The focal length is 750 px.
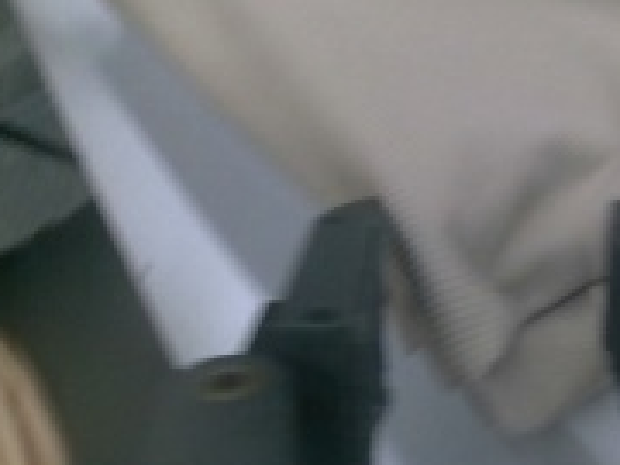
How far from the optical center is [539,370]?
0.114 metres

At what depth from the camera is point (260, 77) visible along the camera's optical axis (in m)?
0.154

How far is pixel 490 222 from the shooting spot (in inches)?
4.52

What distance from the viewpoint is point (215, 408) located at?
0.064 meters

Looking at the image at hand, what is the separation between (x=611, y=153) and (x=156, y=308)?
0.100 m

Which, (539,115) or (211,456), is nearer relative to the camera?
(211,456)

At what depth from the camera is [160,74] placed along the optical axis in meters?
0.215

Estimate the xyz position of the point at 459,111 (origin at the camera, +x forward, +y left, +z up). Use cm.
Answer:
(13.8, -2.9, 2.3)

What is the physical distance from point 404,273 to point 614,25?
9.6 cm

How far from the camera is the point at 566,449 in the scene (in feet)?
0.403

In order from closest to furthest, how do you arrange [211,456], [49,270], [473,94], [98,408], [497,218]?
[211,456] → [497,218] → [473,94] → [98,408] → [49,270]

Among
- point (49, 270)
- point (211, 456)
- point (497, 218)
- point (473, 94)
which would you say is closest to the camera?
point (211, 456)

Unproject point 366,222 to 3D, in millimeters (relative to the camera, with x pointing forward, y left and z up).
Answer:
(96, -8, 1)

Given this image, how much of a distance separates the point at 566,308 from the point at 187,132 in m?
0.117

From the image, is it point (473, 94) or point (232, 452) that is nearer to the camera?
point (232, 452)

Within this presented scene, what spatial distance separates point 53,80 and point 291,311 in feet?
0.570

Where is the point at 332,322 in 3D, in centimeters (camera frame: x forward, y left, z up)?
(7.3, -0.2, -0.9)

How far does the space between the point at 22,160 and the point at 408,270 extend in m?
1.284

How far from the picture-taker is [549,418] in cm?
12.0

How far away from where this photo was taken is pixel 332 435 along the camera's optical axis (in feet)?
0.235

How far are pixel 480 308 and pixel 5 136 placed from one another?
1.350 m

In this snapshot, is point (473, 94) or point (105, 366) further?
point (105, 366)

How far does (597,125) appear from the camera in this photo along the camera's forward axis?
0.133 m
